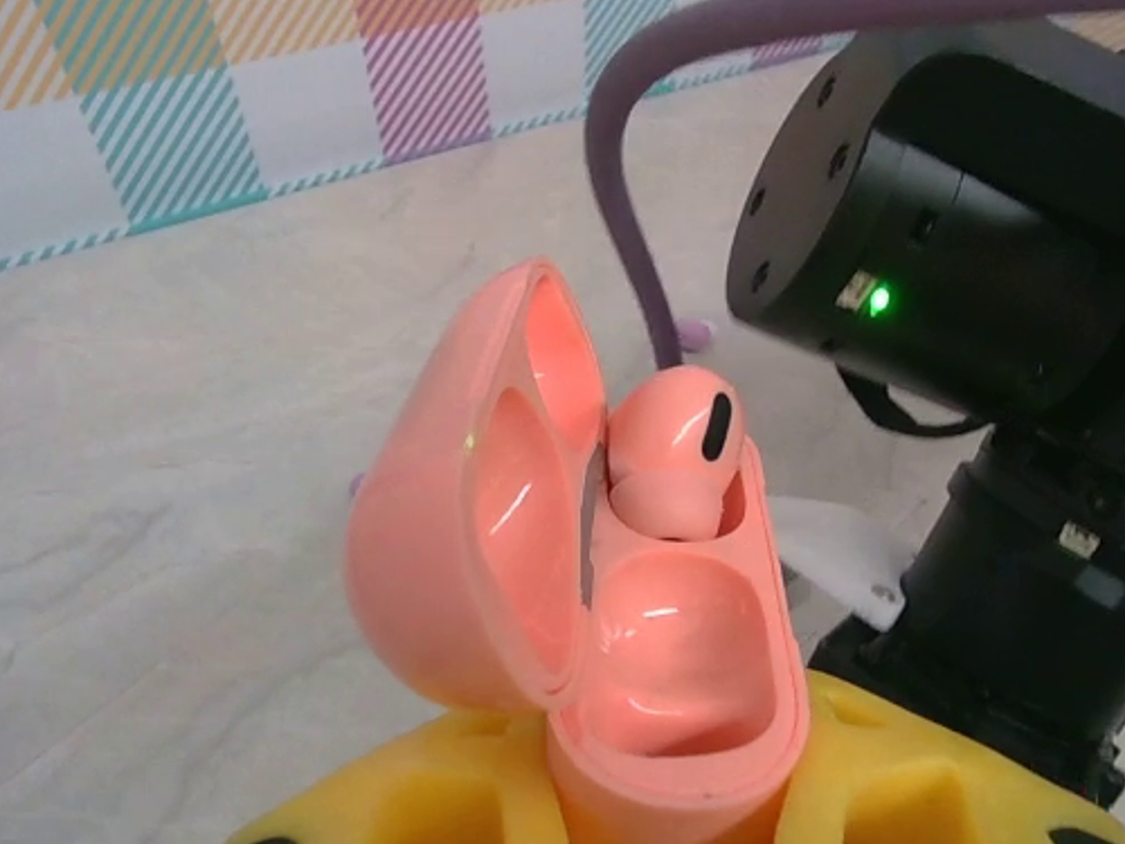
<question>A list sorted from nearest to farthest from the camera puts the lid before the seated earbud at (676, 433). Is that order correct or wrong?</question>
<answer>Correct.</answer>
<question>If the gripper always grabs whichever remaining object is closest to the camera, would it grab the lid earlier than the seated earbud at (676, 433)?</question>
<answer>Yes.</answer>
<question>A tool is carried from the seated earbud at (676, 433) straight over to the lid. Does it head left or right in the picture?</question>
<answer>Left.</answer>
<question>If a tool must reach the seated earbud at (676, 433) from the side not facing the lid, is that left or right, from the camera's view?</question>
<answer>Right.</answer>
